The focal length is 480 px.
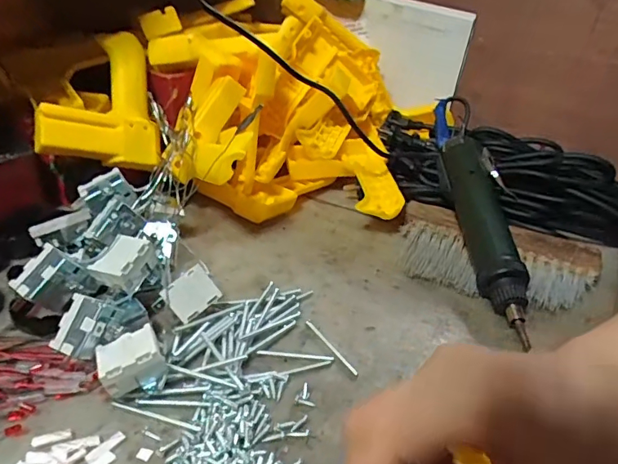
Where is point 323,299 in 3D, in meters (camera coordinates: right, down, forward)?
(0.013, 0.058, 0.415)

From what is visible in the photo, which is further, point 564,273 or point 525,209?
point 525,209

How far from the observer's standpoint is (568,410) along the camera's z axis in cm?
16.7

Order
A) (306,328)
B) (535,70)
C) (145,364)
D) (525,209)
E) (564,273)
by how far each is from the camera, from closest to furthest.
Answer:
(145,364)
(306,328)
(564,273)
(525,209)
(535,70)

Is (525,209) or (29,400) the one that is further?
(525,209)

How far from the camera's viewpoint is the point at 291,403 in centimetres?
31.7

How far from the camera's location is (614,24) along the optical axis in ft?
1.827

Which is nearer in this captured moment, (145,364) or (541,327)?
(145,364)

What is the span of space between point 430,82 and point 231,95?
15.71 inches

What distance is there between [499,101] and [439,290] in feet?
1.198

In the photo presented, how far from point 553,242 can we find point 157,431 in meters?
0.402

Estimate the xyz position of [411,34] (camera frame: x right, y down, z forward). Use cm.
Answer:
(14.0, -26.9, 65.5)

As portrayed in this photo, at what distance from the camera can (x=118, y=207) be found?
0.369 meters

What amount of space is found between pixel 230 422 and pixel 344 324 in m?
0.127

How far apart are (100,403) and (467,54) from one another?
0.588m

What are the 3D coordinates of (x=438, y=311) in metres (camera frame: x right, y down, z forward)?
(0.109, 0.067, 0.403)

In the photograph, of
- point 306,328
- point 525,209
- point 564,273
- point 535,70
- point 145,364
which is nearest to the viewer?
point 145,364

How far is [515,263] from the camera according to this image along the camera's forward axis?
399 millimetres

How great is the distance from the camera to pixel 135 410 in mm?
303

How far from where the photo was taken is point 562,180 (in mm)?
510

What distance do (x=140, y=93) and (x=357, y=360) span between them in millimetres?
369

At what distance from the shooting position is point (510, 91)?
651 mm

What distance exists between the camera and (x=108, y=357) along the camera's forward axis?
0.299 m
